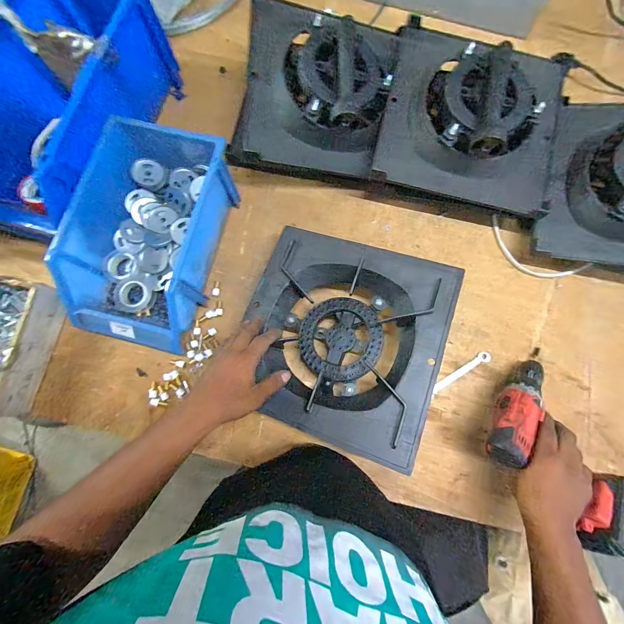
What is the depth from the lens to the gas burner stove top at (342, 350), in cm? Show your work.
Edge pixels: (372, 246), (320, 441)
Real size parallel to the image plane: about 32.3 cm
Apparent size = sqrt((372 - 320)^2 + (441 - 246)^2) = 202 px
Focal length: about 310 px
Depth = focal length * real size / apparent size = 310 * 32.3 / 202 = 49.6 cm
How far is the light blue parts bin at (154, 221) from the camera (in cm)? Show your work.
Edge pixels: (178, 129), (105, 336)
Real size parallel to the image plane: about 36.5 cm
Apparent size = sqrt((178 - 105)^2 + (336 - 129)^2) = 219 px
Depth = focal length * real size / apparent size = 310 * 36.5 / 219 = 51.7 cm
